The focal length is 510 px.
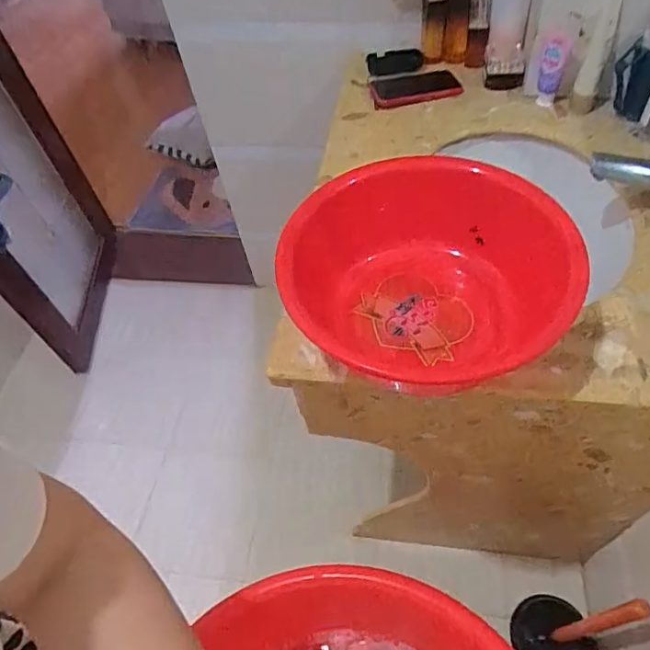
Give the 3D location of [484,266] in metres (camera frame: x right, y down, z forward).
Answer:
(0.209, -0.077, 0.664)

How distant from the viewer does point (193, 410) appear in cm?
160.9

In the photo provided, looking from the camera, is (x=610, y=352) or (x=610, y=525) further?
(x=610, y=525)

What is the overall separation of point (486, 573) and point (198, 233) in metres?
1.568

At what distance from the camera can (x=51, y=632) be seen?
0.335m

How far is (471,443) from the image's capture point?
29.25 inches

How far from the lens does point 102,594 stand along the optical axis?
347mm

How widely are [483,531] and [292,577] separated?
547 millimetres

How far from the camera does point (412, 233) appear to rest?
69.2cm

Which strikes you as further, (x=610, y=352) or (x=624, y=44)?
(x=624, y=44)

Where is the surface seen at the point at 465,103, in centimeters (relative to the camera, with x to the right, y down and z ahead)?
(26.9, -42.4, 95.9)

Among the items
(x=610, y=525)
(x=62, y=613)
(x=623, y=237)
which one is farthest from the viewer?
(x=610, y=525)

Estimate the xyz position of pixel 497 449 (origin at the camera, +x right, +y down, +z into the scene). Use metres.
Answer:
(0.253, 0.181, 0.745)

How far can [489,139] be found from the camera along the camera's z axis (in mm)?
910

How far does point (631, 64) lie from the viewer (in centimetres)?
80.5

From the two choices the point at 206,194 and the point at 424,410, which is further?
the point at 206,194

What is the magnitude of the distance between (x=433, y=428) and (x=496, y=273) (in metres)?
0.231

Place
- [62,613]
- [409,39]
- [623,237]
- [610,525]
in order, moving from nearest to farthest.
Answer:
[62,613]
[623,237]
[610,525]
[409,39]

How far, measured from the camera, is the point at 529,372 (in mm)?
558

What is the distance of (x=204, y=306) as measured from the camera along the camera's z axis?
182.2cm

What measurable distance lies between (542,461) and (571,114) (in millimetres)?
612

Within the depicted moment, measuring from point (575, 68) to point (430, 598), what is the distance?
34.36 inches

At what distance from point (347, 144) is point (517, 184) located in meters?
0.381
